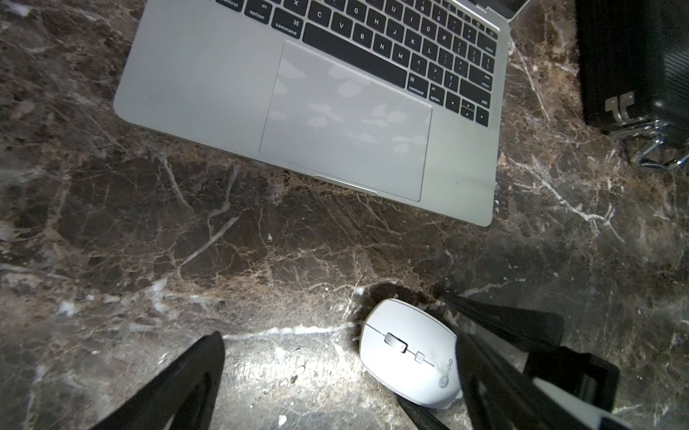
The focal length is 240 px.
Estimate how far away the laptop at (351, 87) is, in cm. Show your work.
Actual size ≈ 31.0 cm
Edge pixels: (130, 50), (501, 112)
Apparent size = √((501 - 130)² + (112 - 50)²) = 376 px
Depth = focal length · actual size / apparent size = 240 · 31.0 / 376 = 19.8 cm
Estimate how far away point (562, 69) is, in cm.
30.3
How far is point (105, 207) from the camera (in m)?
0.143
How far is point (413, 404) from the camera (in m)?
0.172
